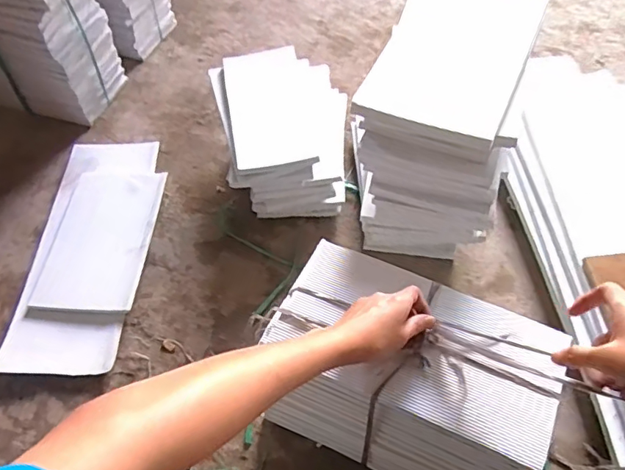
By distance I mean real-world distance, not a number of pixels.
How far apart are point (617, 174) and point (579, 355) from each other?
58.2 centimetres

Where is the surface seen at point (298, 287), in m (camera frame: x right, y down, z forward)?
(-0.016, 0.061, 0.554)

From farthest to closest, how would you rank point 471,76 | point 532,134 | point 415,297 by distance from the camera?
1. point 532,134
2. point 471,76
3. point 415,297

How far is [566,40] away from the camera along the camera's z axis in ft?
4.043

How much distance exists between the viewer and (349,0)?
1.325m

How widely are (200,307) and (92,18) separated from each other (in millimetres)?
593

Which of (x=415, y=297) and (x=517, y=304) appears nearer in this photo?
(x=415, y=297)

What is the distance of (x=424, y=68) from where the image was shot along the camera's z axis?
607 mm

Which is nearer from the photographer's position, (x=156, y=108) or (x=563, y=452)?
(x=563, y=452)

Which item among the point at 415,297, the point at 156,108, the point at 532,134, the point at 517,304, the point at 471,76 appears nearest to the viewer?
the point at 415,297

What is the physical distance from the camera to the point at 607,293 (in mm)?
398

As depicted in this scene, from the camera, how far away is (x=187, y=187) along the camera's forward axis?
936 millimetres

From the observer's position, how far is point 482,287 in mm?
807

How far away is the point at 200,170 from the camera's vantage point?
961 millimetres

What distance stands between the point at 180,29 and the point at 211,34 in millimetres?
78

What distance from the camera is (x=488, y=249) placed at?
2.839 feet

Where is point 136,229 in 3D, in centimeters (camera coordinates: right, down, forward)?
(-29.3, -0.5, 83.4)

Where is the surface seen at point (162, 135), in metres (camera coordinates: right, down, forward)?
(-0.297, -0.187, 1.020)

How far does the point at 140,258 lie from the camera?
807mm

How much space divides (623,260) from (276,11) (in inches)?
38.39

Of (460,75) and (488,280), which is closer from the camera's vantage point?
(460,75)

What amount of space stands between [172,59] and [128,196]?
1.452ft

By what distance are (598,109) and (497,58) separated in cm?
41.8
